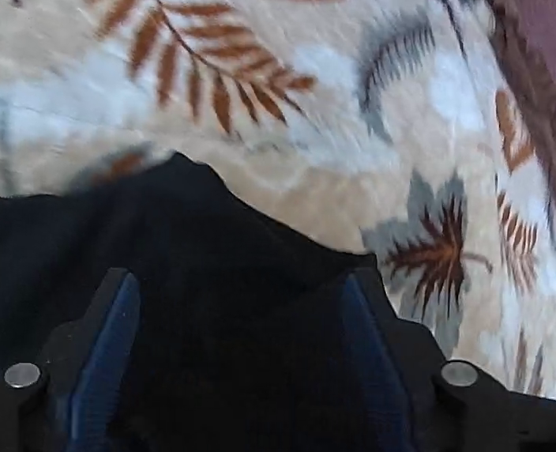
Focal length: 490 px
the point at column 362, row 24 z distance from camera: 40 centimeters
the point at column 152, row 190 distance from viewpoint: 18 centimeters
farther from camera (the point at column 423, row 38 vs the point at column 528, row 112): the point at column 528, row 112
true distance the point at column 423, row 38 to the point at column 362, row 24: 11 centimeters
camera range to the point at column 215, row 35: 26 centimeters
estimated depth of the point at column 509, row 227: 47 centimeters
